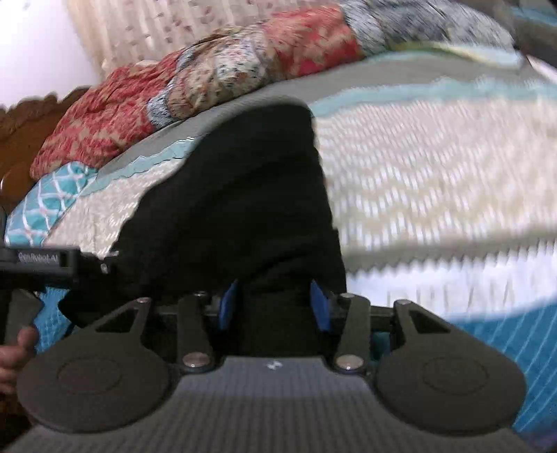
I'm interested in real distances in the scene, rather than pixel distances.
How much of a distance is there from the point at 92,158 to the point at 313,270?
0.939 meters

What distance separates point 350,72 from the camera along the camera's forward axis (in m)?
0.497

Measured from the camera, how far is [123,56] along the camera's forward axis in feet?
3.488

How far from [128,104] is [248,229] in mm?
1010

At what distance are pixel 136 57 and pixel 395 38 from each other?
1.315 metres

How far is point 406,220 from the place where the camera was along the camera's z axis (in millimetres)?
176

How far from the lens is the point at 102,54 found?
1.027m

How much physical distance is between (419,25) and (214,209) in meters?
0.714

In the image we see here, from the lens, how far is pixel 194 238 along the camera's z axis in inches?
5.81

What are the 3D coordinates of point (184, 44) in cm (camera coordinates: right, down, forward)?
(-45.7, -92.6, 104.0)

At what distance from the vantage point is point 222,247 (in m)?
0.145

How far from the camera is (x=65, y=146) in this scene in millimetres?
742

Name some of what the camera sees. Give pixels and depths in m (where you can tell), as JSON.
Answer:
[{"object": "pants", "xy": [243, 194], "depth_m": 0.149}, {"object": "curtain", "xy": [139, 28], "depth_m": 0.960}, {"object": "wooden headboard", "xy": [21, 139]}, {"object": "red patterned quilt", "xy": [209, 77], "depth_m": 0.603}]

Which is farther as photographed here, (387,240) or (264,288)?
(387,240)

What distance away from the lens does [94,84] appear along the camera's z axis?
1100 millimetres

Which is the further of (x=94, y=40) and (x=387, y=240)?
(x=94, y=40)

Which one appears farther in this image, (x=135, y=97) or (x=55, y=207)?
(x=135, y=97)

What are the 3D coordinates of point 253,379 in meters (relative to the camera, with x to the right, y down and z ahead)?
(-0.005, 0.034, 0.051)
